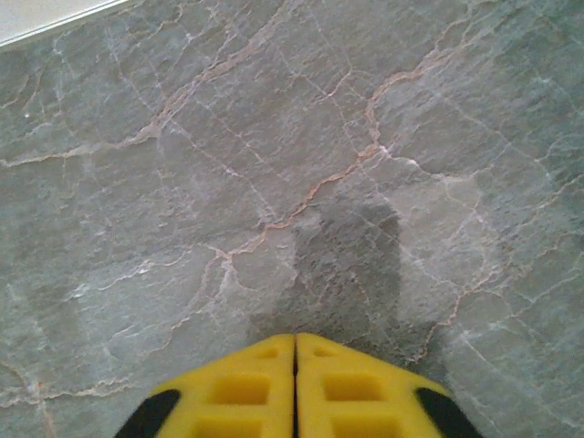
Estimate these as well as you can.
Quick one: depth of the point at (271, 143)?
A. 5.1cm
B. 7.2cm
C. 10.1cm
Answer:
C
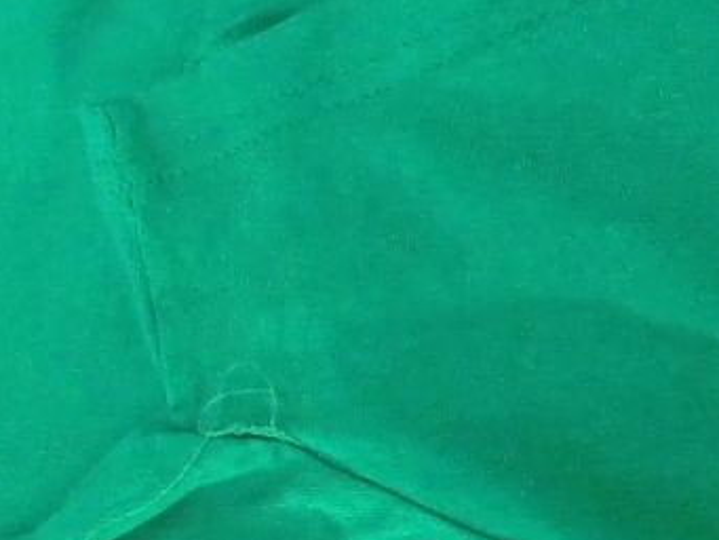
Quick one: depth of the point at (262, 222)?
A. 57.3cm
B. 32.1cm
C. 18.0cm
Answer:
C
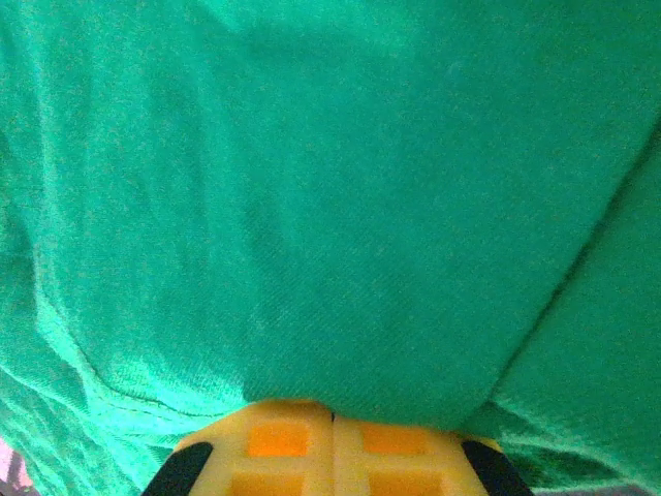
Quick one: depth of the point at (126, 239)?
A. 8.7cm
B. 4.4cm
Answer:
A
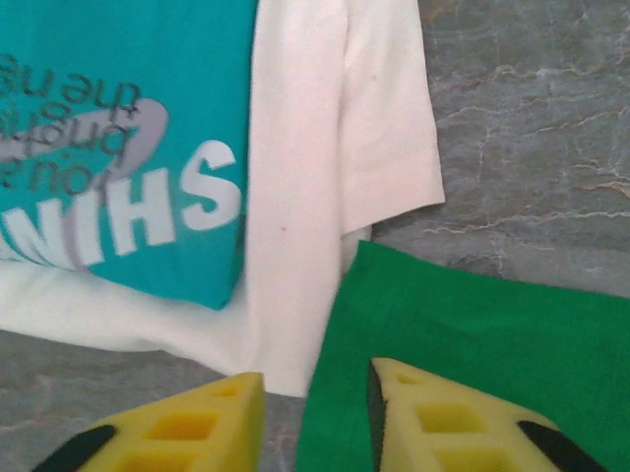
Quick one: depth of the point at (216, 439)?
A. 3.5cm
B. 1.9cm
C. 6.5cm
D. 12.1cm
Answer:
C
